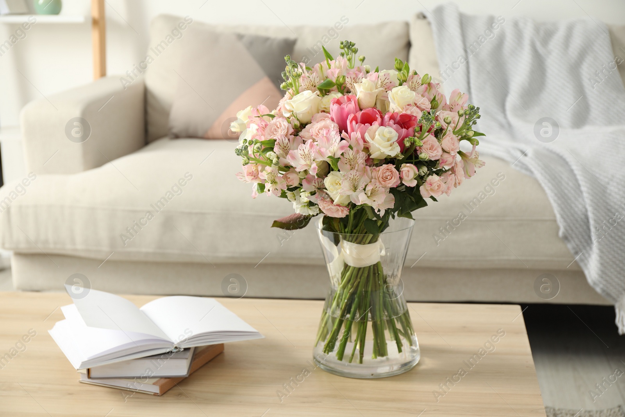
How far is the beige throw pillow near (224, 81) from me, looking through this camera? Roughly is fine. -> It's about 225cm away.
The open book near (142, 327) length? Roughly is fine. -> It's about 28cm long.
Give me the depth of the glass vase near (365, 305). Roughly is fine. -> About 112cm.
